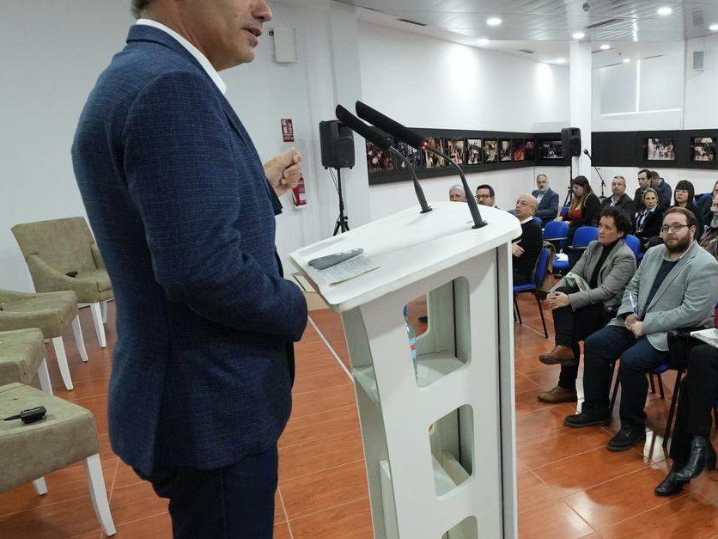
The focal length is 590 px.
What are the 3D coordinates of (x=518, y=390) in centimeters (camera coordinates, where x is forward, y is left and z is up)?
(419, -121, -89)

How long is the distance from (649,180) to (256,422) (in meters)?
7.84

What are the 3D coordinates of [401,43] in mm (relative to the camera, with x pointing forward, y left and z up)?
(10074, -890, 3709)

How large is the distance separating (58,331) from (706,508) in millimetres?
4410

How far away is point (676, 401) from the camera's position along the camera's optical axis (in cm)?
276

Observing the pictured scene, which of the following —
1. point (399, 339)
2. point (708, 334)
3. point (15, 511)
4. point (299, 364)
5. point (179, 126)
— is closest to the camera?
point (179, 126)

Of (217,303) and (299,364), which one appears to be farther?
(299,364)

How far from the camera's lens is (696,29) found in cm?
882

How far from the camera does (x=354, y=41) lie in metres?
8.18

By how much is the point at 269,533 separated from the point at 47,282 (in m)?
4.93

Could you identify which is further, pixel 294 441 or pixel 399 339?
pixel 294 441

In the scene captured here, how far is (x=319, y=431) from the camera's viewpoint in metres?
3.90

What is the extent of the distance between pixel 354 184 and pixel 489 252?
24.0 ft

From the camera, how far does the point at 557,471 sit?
297cm

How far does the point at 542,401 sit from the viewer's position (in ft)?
12.6

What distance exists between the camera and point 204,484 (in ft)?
4.33

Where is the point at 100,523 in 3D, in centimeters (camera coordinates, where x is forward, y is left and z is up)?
(326, 108, -118)

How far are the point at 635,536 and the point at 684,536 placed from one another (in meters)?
0.22

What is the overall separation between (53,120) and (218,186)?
6.16 m

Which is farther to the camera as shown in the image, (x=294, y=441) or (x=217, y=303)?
(x=294, y=441)

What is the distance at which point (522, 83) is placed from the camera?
12207 mm

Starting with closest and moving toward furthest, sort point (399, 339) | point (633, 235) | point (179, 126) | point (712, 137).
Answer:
point (179, 126), point (399, 339), point (633, 235), point (712, 137)

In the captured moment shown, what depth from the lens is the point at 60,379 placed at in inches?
208
